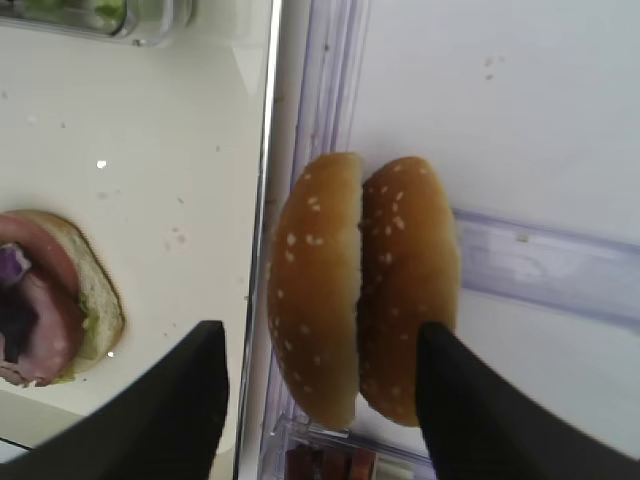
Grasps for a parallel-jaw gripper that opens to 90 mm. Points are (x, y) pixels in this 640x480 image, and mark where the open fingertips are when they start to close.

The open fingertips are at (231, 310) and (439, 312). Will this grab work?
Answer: Yes

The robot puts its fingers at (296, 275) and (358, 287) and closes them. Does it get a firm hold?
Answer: No

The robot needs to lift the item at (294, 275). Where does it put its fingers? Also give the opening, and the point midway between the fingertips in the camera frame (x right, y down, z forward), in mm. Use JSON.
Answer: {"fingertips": [[250, 274], [409, 289]], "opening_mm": 50, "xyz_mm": [1, 18, 151]}

